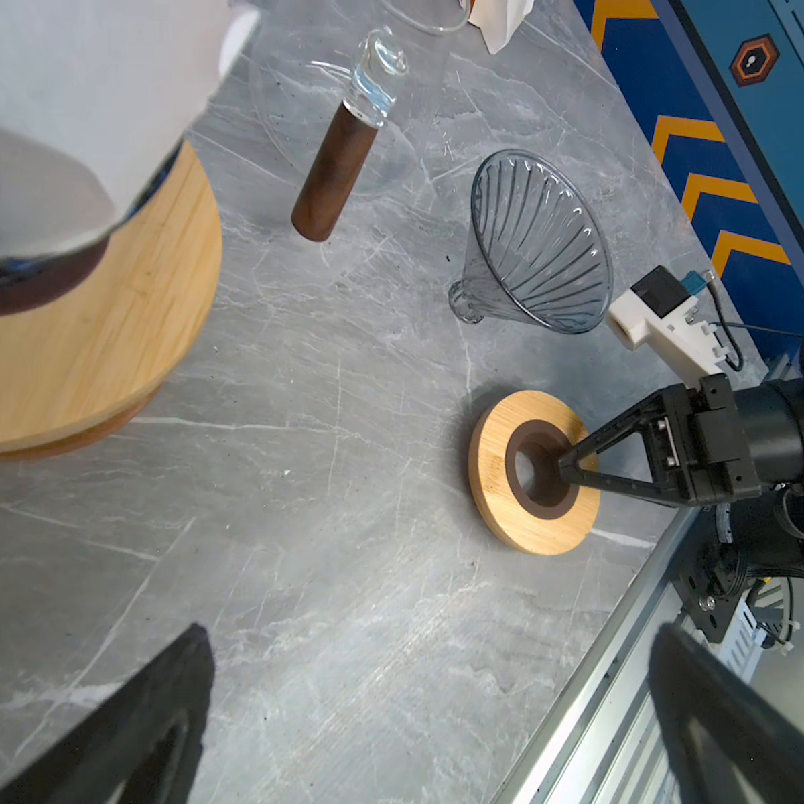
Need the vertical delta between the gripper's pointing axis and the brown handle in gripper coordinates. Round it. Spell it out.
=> up by nine centimetres
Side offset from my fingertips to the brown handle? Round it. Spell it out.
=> left by four centimetres
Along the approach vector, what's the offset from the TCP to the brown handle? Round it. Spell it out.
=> eighteen centimetres
